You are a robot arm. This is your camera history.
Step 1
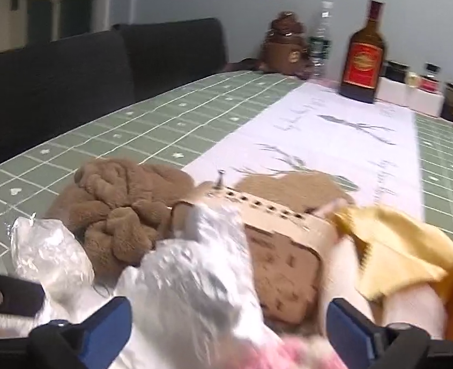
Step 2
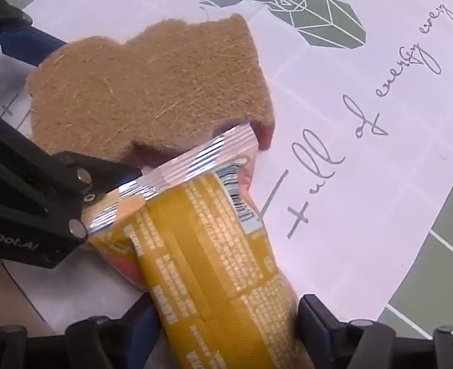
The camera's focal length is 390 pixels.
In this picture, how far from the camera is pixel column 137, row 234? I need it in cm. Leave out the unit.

14.3

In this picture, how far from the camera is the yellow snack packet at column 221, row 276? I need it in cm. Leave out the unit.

13.9

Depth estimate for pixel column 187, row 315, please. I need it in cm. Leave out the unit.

13.6

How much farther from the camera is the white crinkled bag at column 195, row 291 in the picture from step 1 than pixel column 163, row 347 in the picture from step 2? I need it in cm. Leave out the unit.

4.1

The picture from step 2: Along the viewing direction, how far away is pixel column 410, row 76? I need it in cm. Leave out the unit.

22.2

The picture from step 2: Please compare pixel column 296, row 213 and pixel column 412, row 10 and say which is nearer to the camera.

pixel column 296, row 213

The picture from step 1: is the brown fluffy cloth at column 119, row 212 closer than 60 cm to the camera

Yes

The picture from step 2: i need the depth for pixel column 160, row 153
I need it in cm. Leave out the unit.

16.8

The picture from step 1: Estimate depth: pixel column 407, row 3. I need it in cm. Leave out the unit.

94.5

